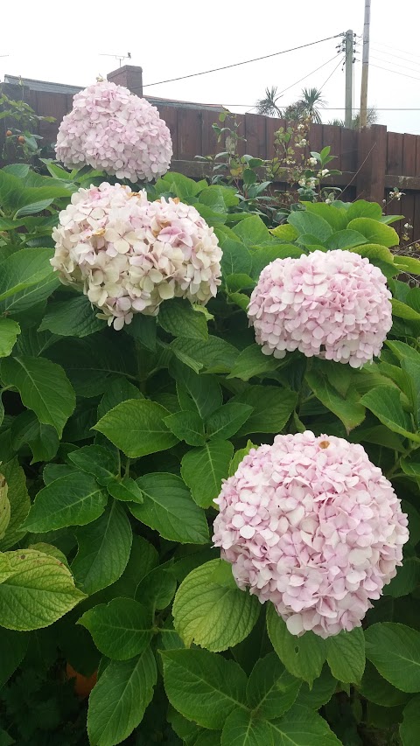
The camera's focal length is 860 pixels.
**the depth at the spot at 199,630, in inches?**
33.0 inches

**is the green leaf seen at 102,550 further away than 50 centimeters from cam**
yes

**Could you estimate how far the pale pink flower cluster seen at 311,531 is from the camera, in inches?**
32.3 inches

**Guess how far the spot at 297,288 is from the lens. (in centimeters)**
95.5 centimeters

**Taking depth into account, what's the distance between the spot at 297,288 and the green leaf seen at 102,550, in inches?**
14.0 inches

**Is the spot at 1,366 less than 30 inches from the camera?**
no

